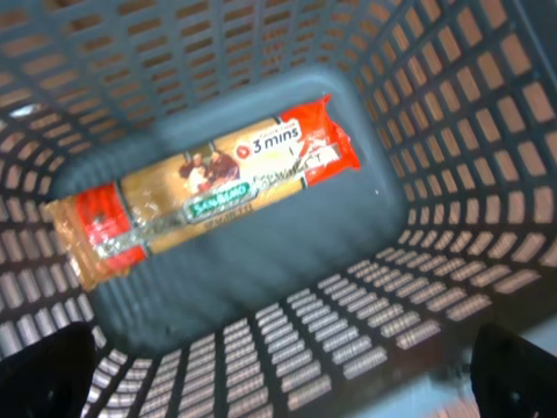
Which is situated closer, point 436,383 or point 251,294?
point 436,383

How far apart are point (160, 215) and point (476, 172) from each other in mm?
296

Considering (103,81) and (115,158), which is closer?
(103,81)

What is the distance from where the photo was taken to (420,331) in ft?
0.742

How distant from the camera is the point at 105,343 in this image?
37.8 cm

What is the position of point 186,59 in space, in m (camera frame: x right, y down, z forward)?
(-0.078, -0.126, 0.317)

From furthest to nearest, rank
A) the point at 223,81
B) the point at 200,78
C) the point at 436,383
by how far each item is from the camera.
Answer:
the point at 223,81
the point at 200,78
the point at 436,383

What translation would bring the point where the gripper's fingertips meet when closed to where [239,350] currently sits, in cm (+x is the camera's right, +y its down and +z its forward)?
(-3.2, 8.6, 22.5)

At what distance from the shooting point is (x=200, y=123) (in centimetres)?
42.3

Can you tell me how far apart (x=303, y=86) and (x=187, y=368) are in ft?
1.053

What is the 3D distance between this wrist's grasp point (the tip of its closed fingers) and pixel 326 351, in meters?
0.170

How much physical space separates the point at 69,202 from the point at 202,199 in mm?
136

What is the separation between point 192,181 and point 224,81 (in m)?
0.108

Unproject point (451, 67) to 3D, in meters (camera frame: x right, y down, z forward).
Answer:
(0.138, -0.112, 0.298)

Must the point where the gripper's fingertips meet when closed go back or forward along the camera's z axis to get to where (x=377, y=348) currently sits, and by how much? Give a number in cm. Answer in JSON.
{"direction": "forward", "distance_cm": 13.2}

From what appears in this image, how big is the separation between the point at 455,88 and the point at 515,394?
27.7cm

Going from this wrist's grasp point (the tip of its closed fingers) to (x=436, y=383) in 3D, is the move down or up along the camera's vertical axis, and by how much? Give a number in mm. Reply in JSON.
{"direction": "down", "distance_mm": 50}

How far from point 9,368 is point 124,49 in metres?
0.256

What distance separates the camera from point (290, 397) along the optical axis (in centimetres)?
21.5

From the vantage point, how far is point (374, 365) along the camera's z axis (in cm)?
21.1

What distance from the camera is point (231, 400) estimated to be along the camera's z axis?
24.0cm

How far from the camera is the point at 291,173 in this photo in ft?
1.333

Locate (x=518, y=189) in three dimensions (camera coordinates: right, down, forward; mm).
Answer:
(178, -14, 278)

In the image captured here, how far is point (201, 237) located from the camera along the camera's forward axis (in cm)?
41.2

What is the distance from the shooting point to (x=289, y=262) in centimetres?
41.7

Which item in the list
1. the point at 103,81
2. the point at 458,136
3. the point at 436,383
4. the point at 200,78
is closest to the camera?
the point at 436,383

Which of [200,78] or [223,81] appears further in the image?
[223,81]
